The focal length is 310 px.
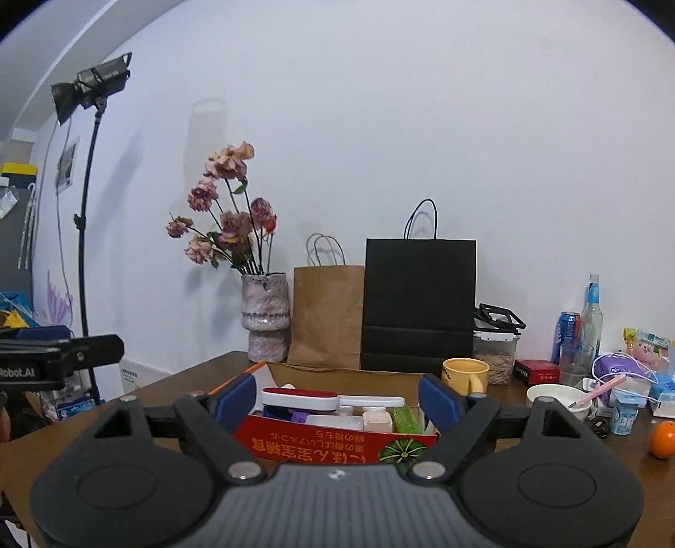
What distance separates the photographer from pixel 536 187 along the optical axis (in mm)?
651

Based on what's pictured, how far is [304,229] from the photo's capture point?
866 millimetres

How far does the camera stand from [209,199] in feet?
2.26

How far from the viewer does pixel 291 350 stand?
2.783 ft

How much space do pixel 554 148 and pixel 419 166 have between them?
39.3 cm

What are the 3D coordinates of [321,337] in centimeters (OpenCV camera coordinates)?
(-4.5, 8.6, 80.6)

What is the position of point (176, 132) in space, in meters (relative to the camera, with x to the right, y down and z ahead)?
(-0.643, -0.682, 0.992)

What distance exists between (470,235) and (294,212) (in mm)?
486

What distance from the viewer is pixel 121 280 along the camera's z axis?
116.9 centimetres

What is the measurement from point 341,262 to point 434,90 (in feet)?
1.86

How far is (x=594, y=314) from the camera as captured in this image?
0.59 meters

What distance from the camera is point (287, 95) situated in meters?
0.83

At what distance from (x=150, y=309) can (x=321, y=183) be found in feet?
2.78

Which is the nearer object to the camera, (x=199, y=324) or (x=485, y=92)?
(x=485, y=92)

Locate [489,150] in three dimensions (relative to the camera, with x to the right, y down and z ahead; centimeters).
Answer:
(39.3, -39.9, 67.9)

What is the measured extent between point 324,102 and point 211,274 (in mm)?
660

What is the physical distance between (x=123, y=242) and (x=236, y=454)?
145.9 cm

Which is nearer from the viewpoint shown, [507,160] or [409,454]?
[409,454]

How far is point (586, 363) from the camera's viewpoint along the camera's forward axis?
1.725 feet

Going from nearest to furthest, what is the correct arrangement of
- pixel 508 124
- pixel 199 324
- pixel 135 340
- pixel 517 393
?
pixel 517 393 → pixel 508 124 → pixel 199 324 → pixel 135 340

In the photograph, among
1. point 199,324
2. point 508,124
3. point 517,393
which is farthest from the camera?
point 199,324

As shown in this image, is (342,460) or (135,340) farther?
(135,340)

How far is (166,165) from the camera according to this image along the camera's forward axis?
1.02 metres
